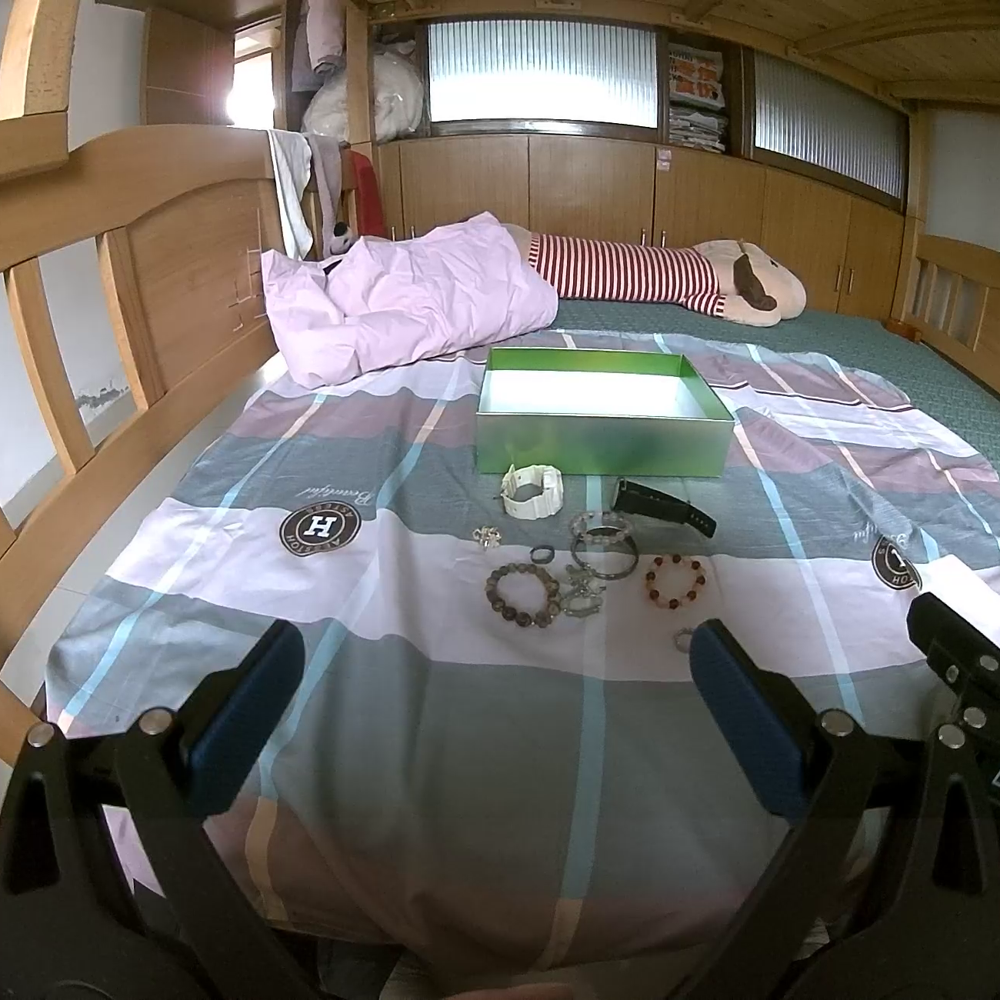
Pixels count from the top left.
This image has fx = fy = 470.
Q1. Does the black watch at pixel (665, 508) miss out on being the less distant of it and the striped plush toy from the lens?
A1. no

Q2. If this photo were flipped top to bottom, which half would the striped plush toy appear in, right or left?
A2. right

